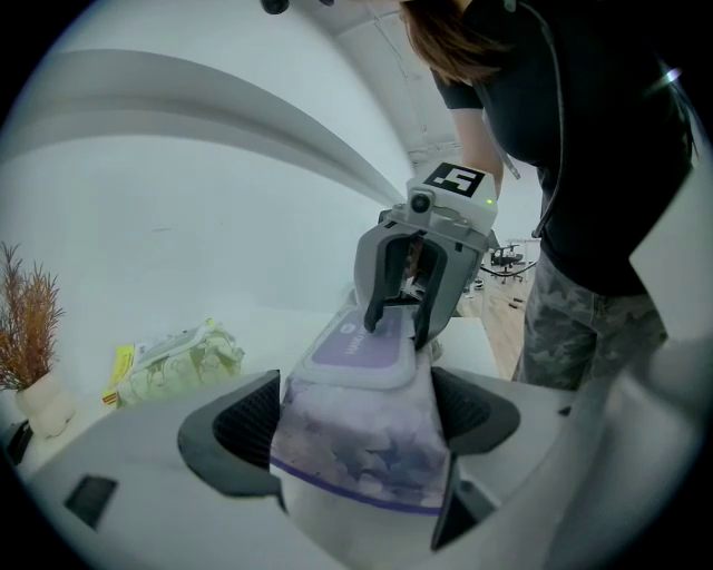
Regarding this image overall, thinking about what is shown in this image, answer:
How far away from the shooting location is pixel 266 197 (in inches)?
21.13

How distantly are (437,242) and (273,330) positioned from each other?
0.33m

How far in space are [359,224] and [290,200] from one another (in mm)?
618

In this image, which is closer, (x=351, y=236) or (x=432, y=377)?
(x=432, y=377)

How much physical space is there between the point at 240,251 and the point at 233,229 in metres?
0.07

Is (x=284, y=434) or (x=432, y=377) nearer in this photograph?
(x=284, y=434)

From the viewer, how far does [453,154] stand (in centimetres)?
250.4

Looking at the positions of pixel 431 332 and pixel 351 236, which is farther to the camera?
pixel 351 236

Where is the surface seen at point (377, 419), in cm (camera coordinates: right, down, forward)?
(1.0, 6.5, 6.9)

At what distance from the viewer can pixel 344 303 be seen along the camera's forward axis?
3.212 feet

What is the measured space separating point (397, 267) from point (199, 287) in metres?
0.50

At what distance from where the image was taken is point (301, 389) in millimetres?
89

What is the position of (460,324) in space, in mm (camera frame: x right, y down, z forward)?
(159, 58, 231)

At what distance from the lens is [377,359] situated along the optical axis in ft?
0.33

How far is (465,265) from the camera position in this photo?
0.12m

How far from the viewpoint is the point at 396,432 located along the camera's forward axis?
63mm

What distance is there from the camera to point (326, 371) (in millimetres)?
96

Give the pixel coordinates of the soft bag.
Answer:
(362, 435)
